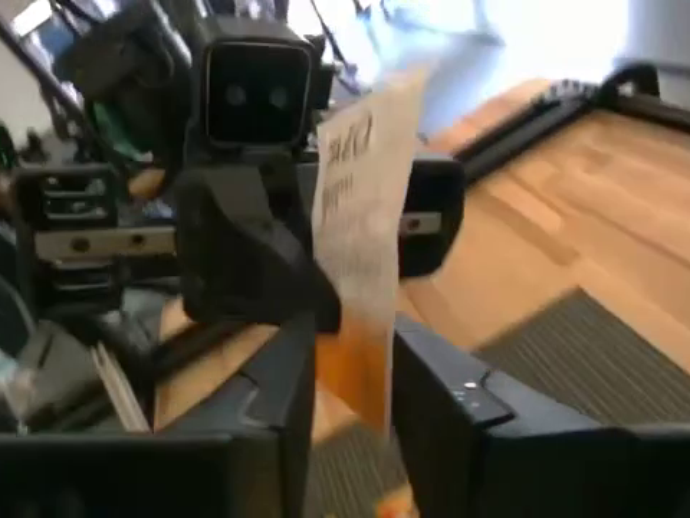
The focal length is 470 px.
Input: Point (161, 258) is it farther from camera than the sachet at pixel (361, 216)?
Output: Yep
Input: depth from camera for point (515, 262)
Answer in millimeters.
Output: Estimated at 522mm.
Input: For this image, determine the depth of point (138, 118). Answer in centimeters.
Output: Its depth is about 23.2cm.
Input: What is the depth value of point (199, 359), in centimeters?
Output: It's roughly 66.3cm from the lens.
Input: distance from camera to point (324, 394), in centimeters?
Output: Estimated at 50.9cm.
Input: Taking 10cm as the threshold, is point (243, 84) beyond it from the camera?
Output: Yep
